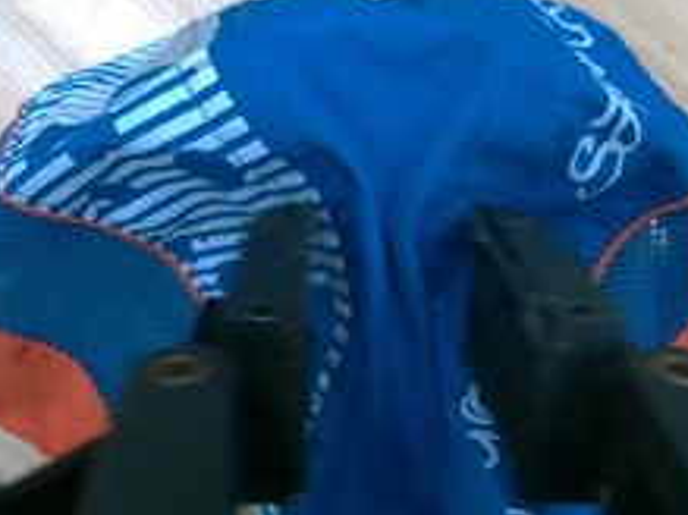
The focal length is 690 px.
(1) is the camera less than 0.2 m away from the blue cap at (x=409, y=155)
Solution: yep
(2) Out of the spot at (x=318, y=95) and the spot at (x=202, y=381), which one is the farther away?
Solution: Of the two, the spot at (x=318, y=95) and the spot at (x=202, y=381), the farther is the spot at (x=318, y=95).
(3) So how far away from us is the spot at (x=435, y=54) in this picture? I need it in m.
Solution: The photo places the spot at (x=435, y=54) at a depth of 0.122 m.
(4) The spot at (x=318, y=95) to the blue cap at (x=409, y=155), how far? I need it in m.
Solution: The straight-line distance between the spot at (x=318, y=95) and the blue cap at (x=409, y=155) is 0.019 m.
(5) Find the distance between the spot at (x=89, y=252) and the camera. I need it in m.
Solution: Relative to the camera, the spot at (x=89, y=252) sits at a depth of 0.129 m.
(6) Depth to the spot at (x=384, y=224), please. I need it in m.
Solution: Seen from the camera, the spot at (x=384, y=224) lies at a depth of 0.116 m.
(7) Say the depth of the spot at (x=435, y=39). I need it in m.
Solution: From the viewpoint of this photo, the spot at (x=435, y=39) is 0.123 m away.
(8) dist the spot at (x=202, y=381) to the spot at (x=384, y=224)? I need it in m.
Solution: Between the spot at (x=202, y=381) and the spot at (x=384, y=224), the distance is 0.054 m.
